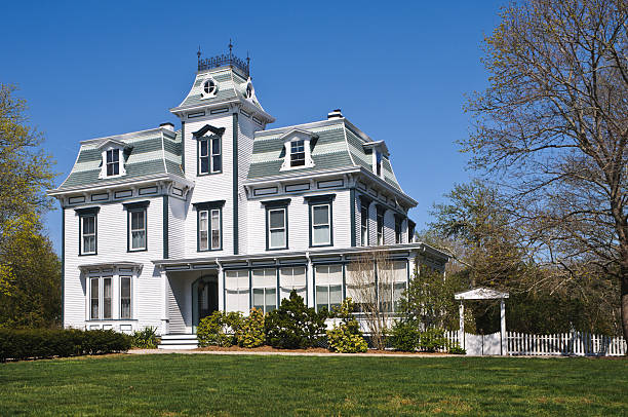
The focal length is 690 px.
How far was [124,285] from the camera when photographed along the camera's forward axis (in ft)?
101

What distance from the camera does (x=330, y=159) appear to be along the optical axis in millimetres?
29609

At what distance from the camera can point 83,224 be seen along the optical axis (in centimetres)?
3266

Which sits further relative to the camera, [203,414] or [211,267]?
[211,267]

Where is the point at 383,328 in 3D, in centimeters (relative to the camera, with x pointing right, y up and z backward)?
(249, -430, -2494)

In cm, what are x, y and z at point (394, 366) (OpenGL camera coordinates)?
(196, -382, -1684)

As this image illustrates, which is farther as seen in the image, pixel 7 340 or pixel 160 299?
pixel 160 299

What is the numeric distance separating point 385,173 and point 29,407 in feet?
81.1

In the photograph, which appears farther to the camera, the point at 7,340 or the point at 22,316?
the point at 22,316

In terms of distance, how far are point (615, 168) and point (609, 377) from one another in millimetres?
7338

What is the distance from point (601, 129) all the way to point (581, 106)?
104 cm

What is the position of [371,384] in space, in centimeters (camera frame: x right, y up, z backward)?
(105, -319, -1259)

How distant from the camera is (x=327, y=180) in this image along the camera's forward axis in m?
29.3

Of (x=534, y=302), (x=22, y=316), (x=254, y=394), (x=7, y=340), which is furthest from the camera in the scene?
(x=22, y=316)

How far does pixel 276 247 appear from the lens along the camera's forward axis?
30141 mm

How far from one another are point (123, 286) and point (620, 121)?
21342 millimetres

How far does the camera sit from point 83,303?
32.0m

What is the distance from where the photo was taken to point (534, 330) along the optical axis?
27984mm

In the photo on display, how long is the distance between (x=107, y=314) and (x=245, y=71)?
1327 cm

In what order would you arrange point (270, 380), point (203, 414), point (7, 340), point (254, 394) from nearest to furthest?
point (203, 414), point (254, 394), point (270, 380), point (7, 340)

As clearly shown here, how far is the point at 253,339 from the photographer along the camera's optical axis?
26.6 meters

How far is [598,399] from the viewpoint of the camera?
10695 millimetres

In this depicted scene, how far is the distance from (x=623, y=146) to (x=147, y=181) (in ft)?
64.5
